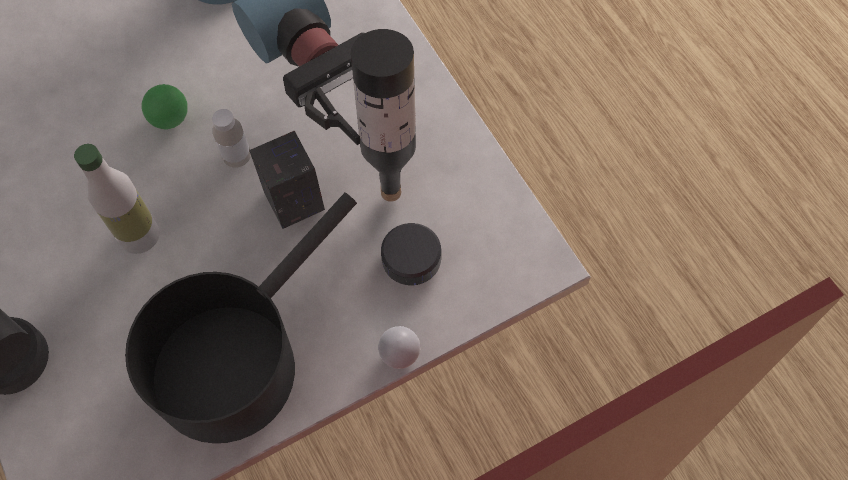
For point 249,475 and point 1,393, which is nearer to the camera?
point 1,393

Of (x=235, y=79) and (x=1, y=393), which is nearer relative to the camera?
(x=1, y=393)

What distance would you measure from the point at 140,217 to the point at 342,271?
288 millimetres

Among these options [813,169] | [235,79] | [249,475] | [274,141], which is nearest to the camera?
[274,141]

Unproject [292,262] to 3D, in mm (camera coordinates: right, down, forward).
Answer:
(-170, 29, 1253)

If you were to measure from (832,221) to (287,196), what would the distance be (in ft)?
4.317

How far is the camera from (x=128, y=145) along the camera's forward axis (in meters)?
1.478

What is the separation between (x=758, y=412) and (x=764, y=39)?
0.920 meters

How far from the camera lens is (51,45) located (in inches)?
61.51

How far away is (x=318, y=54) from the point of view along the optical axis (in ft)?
4.376

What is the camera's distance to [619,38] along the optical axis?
91.35 inches

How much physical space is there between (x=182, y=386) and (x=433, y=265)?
0.378 meters

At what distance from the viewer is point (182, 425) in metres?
1.198

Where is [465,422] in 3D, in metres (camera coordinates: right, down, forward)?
(0.082, 0.362, 1.925)

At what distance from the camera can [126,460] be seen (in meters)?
1.270

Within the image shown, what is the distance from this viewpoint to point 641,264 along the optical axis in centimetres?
206.5

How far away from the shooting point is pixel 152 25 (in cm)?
157.6
